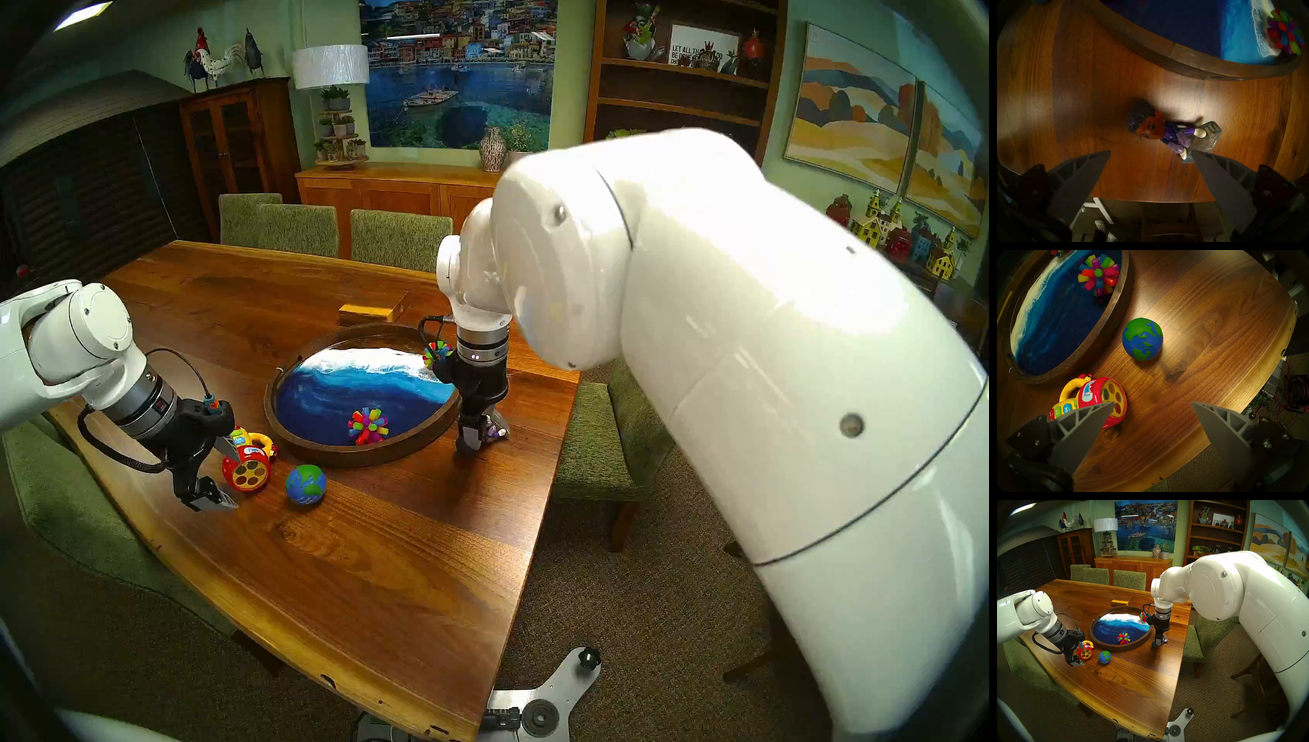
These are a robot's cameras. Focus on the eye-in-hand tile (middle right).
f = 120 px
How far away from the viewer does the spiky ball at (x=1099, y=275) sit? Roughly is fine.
16 cm.
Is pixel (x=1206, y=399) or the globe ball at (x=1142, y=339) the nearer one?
The globe ball at (x=1142, y=339).
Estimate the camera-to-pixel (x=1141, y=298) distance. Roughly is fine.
22 cm.
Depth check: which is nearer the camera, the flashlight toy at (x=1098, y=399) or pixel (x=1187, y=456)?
The flashlight toy at (x=1098, y=399).
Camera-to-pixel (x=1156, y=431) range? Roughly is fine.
21 cm.
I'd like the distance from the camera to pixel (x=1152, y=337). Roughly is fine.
16 cm.
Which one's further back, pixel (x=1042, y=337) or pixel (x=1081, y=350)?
Pixel (x=1042, y=337).
